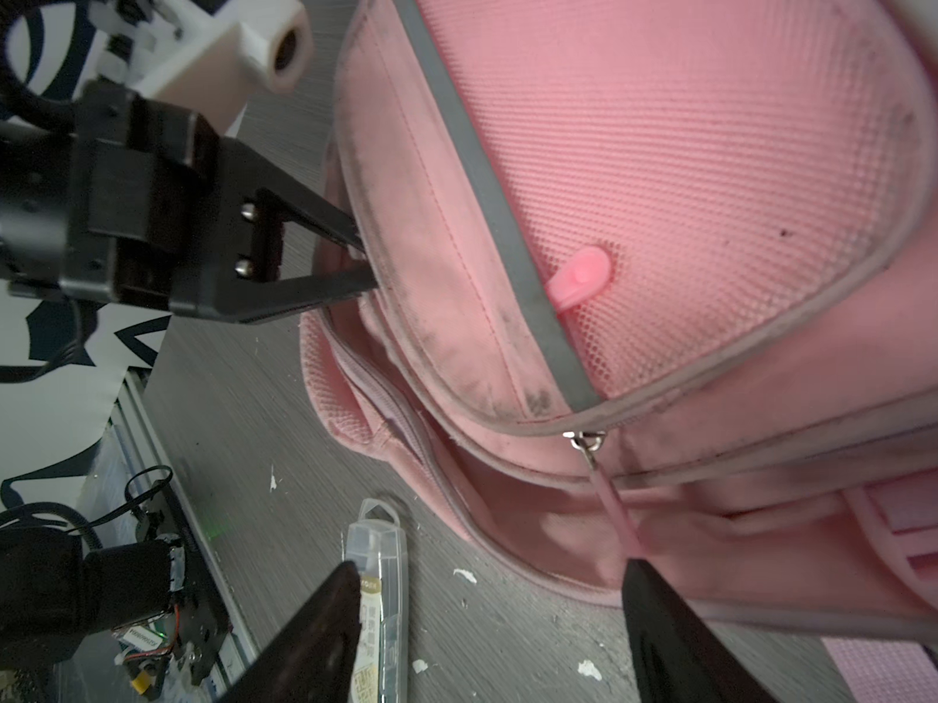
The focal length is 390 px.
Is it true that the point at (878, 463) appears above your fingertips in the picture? yes
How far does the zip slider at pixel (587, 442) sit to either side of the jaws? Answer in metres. right: 0.031 m
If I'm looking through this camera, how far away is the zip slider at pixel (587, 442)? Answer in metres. 0.130 m
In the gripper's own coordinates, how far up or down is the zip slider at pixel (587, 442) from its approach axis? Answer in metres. up: 0.005 m
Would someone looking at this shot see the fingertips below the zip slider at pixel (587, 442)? yes
